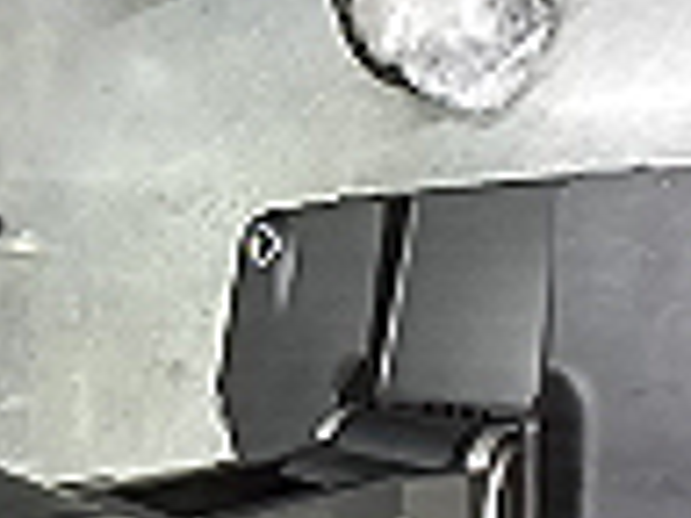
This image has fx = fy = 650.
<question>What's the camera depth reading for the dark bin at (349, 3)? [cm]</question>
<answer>86.7 centimetres</answer>
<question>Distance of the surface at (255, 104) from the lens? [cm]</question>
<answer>125.2 centimetres</answer>
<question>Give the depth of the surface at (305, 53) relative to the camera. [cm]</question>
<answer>119.1 centimetres</answer>
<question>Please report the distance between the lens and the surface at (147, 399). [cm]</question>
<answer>134.3 centimetres</answer>
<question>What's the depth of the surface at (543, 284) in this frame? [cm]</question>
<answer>63.7 centimetres</answer>
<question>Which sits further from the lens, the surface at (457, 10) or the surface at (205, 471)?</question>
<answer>the surface at (457, 10)</answer>
